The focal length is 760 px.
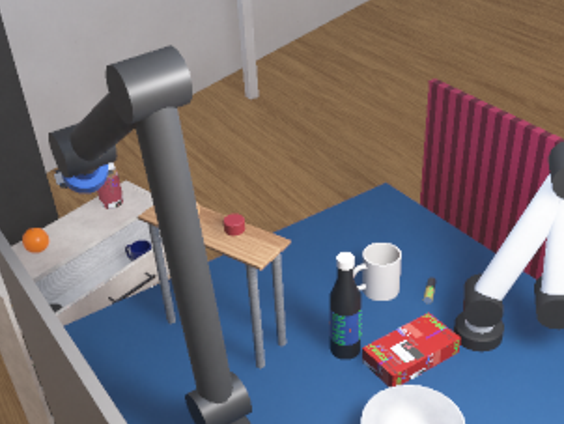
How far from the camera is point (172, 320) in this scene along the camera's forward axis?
62.41 inches

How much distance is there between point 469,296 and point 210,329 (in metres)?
0.542

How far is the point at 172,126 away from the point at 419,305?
79.8 cm

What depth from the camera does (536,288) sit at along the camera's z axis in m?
1.410

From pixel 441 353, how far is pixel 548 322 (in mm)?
199

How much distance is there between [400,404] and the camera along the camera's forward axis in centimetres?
134.6

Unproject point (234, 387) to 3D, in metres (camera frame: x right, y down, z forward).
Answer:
(-0.079, 0.291, 1.248)

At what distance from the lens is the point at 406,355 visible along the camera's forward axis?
1428mm

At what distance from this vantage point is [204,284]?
1.122 m

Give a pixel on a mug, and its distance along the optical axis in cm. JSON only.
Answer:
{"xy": [380, 277], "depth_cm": 157.9}

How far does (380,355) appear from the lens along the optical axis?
1431mm

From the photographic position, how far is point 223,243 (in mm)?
1367

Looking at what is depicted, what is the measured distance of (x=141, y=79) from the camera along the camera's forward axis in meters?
0.947

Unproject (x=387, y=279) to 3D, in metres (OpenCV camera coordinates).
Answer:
(0.217, 0.139, 1.582)

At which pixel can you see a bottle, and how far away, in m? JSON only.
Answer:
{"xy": [344, 310], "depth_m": 1.408}
